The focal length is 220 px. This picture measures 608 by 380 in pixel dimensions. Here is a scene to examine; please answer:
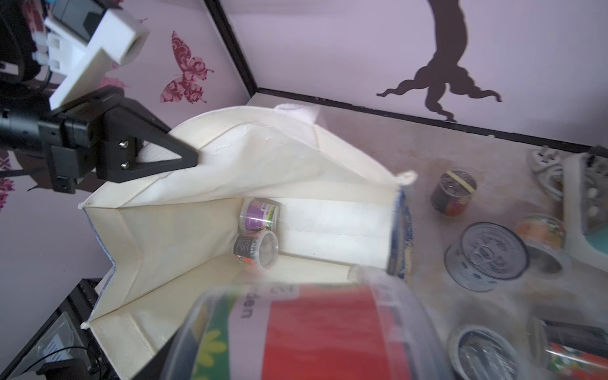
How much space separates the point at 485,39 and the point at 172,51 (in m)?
0.710

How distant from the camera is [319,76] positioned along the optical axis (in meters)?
0.631

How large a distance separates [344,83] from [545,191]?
1.543 feet

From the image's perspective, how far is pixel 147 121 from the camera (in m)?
0.209

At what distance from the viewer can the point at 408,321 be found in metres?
0.065

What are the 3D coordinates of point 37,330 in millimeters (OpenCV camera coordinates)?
(-638, 315, 521)

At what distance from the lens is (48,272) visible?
0.515 m

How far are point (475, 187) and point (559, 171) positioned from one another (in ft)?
0.539

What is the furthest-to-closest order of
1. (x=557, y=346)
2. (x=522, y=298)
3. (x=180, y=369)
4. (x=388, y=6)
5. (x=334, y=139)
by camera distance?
(x=388, y=6) > (x=522, y=298) > (x=557, y=346) > (x=334, y=139) > (x=180, y=369)

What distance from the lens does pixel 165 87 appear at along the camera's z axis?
588 mm

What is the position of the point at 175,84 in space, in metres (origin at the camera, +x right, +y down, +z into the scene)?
(-0.365, -0.278, 0.607)

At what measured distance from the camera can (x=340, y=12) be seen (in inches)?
19.05

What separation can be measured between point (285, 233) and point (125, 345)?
266 mm

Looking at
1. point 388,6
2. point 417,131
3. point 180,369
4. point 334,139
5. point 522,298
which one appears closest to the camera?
point 180,369

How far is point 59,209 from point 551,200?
3.289 feet

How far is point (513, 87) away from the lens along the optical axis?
16.93 inches

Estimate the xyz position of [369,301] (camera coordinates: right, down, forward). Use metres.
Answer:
(0.021, 0.033, 0.071)

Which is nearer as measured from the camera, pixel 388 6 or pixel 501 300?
pixel 501 300

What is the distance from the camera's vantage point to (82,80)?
17.1 centimetres

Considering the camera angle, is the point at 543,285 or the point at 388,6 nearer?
the point at 543,285

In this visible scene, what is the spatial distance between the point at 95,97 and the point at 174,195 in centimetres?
11.7

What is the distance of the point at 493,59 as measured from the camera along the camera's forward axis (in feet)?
1.362

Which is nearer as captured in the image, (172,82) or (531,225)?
(531,225)
